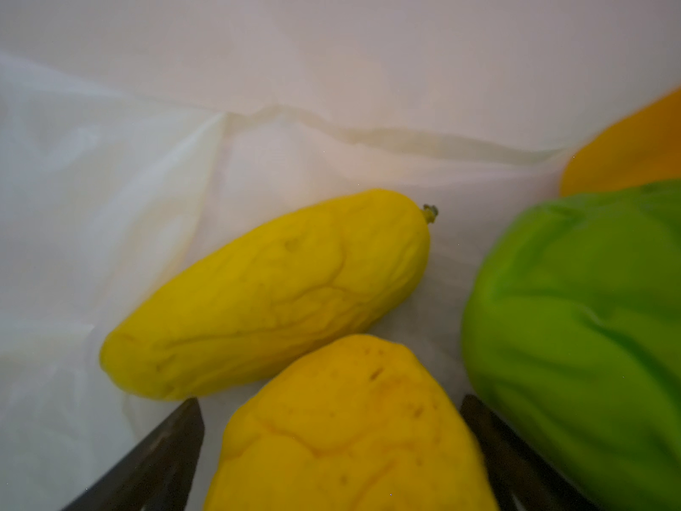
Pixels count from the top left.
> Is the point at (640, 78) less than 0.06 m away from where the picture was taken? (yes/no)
No
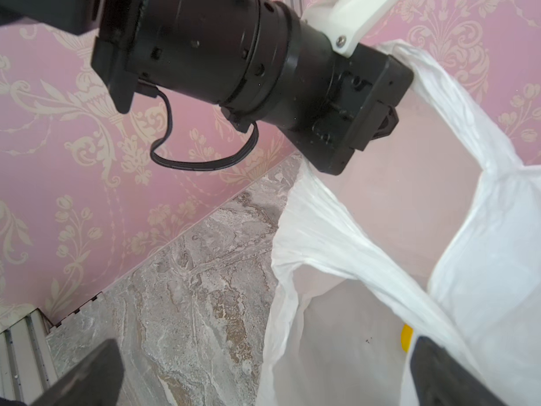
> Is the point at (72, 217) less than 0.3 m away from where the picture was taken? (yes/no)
No
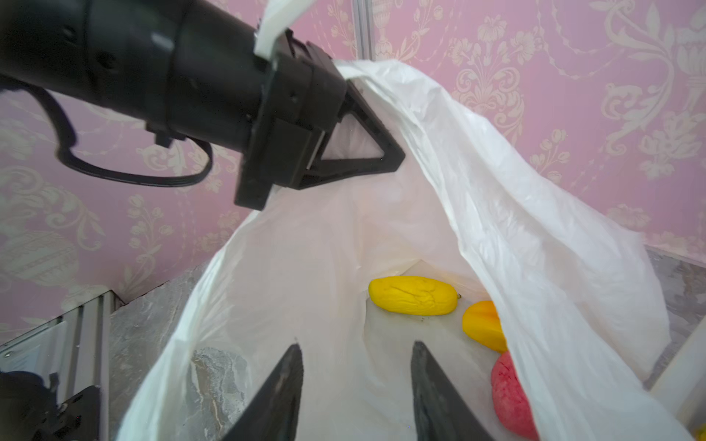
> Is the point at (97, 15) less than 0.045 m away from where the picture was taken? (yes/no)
No
